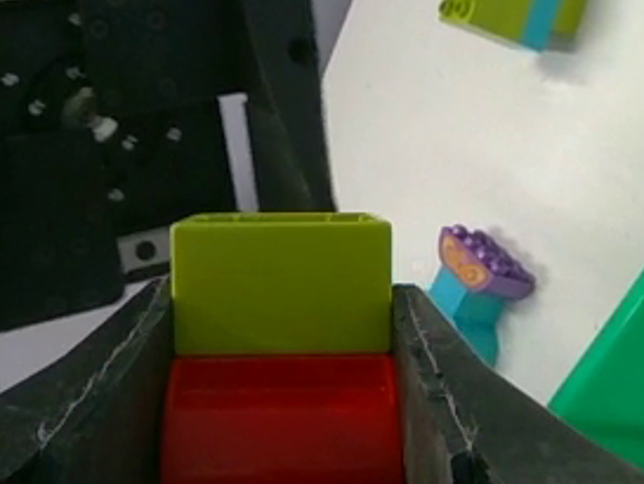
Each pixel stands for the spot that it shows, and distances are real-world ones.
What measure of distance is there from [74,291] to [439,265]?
0.406m

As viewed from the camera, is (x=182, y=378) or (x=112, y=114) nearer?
(x=182, y=378)

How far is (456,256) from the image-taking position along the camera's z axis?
56.0 centimetres

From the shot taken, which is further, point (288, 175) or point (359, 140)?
point (359, 140)

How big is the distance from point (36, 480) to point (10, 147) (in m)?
0.175

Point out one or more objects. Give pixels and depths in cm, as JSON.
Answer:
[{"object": "red lego", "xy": [279, 378], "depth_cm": 12.8}]

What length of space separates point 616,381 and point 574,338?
114 mm

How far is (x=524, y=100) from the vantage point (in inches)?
22.96

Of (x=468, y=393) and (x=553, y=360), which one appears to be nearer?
(x=468, y=393)

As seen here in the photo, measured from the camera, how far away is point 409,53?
717 mm

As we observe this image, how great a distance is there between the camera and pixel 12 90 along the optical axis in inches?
9.55

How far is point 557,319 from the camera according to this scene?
20.57 inches

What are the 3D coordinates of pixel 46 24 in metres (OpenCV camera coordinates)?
(-0.073, -0.058, 0.242)

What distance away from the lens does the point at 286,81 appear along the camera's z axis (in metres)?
0.227

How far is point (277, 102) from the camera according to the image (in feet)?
0.735

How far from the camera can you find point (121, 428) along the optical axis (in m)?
0.101

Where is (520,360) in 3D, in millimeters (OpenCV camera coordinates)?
(115, 68, 544)

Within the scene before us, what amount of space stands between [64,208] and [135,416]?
0.148 meters
